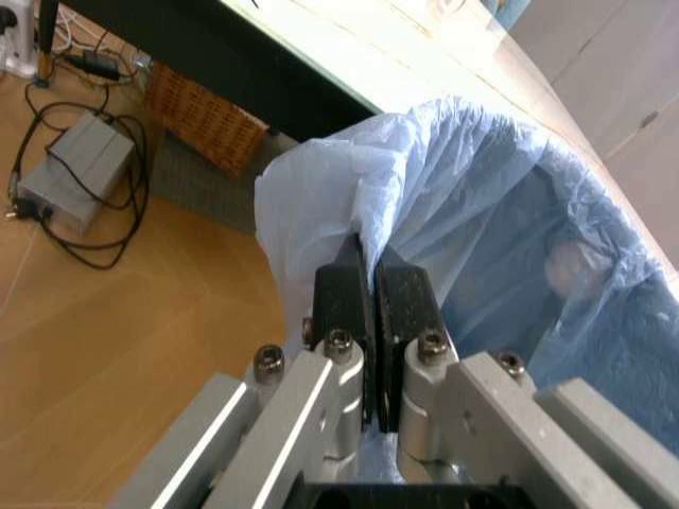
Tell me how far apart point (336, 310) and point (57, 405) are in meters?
0.800

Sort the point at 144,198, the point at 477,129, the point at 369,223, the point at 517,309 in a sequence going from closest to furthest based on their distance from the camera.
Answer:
the point at 369,223
the point at 477,129
the point at 517,309
the point at 144,198

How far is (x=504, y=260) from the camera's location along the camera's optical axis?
0.698 ft

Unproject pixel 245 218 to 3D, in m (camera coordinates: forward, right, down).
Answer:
(1.068, -0.278, -0.084)

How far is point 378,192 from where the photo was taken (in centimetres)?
12.6

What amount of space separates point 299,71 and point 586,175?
166mm

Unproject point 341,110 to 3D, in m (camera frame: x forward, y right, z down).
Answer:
(0.194, 0.004, -0.061)

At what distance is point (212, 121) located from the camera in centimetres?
91.8

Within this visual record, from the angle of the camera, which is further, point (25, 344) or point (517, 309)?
point (25, 344)

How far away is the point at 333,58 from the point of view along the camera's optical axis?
0.190 m

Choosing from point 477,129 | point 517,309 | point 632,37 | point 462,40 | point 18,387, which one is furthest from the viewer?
point 632,37

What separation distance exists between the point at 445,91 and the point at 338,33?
0.121 metres

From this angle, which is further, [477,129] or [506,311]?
[506,311]

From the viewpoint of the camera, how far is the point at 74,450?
2.110 ft

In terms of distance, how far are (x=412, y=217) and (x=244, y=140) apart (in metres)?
0.861

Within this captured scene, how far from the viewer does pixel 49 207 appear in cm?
77.4

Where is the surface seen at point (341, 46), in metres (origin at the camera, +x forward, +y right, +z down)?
(0.202, 0.004, -0.093)

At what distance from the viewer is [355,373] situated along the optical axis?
8.7cm

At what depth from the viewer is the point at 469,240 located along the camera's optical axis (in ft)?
0.676

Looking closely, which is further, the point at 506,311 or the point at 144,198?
the point at 144,198

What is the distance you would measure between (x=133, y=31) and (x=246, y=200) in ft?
2.901

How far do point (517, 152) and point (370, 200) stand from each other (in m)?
0.112

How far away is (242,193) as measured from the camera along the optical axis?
40.46 inches
